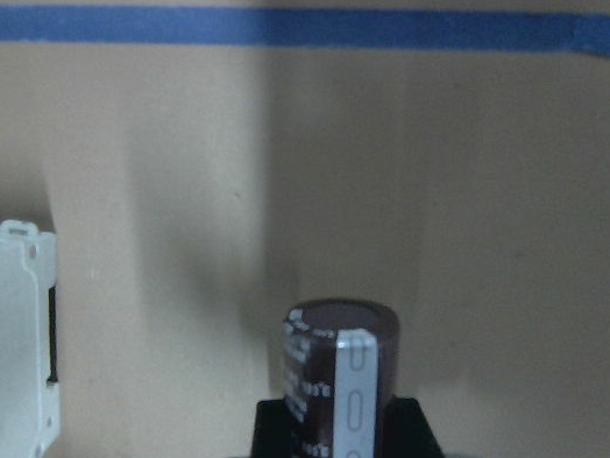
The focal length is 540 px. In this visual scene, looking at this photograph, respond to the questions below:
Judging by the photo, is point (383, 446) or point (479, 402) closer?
point (383, 446)

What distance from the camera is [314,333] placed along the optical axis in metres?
0.134

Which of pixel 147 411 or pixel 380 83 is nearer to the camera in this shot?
pixel 380 83

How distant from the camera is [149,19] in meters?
0.148

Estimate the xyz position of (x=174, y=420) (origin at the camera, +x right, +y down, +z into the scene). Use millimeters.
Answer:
(-44, 64, 178)

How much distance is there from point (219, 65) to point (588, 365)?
0.139 metres

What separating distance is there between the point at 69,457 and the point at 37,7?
0.480 feet

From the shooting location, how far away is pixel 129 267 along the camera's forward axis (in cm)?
16.6

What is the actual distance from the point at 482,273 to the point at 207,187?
0.084 meters

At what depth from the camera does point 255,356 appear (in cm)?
17.0

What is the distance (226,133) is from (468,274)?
0.081 m

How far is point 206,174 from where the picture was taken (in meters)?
0.157

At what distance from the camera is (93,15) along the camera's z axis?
149 millimetres

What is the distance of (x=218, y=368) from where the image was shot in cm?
17.2

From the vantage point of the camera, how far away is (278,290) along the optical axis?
0.164 meters

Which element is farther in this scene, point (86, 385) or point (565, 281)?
point (86, 385)

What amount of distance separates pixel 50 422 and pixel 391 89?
0.506 feet

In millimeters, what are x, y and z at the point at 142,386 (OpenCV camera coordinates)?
(-54, 52, 176)

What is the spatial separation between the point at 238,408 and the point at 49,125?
10.5 cm

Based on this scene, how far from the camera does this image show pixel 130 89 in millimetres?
153

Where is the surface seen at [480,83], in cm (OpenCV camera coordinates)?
(4.7, -3.9, 14.5)
